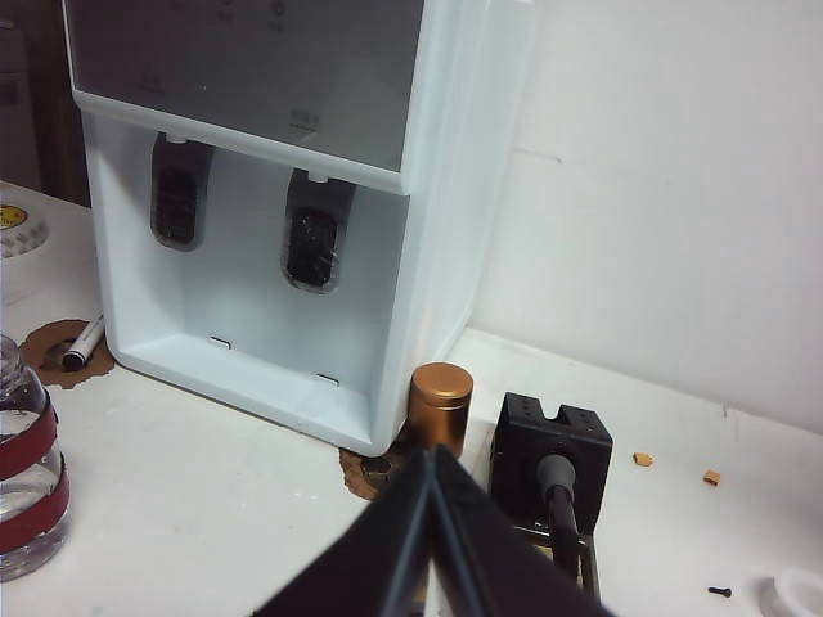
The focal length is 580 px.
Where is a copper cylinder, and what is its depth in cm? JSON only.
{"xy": [441, 386], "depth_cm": 42.6}
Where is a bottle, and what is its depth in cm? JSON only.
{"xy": [32, 468], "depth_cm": 29.8}
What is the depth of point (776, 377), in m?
0.567
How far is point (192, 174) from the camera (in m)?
0.392
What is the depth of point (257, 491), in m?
0.395
